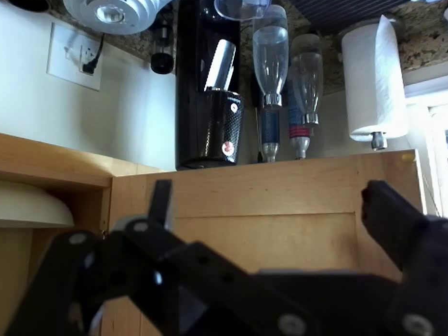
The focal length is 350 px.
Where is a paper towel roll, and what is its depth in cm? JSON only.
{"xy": [370, 58], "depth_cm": 91.5}
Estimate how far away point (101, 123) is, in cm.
83.9
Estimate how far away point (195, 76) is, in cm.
78.5
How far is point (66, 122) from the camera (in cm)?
77.3
